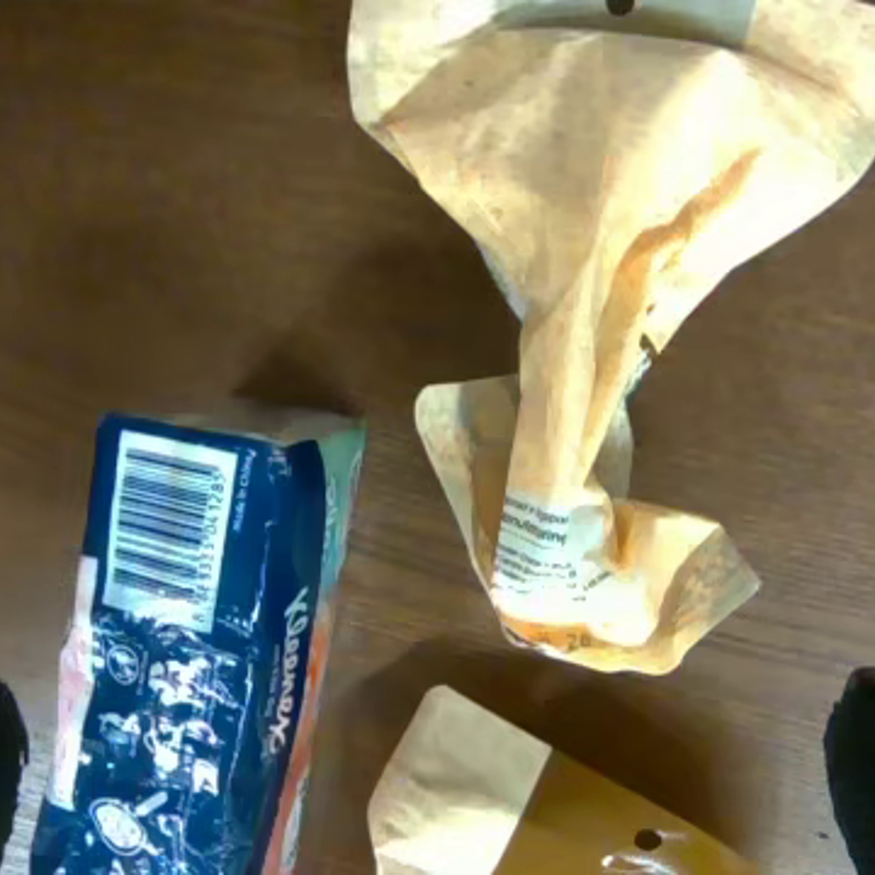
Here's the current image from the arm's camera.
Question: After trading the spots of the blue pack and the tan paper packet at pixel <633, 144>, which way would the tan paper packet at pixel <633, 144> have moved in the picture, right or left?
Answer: left

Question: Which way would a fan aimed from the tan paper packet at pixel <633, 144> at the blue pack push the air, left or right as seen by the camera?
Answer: left

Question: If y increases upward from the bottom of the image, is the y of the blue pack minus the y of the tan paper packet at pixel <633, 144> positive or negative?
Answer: negative

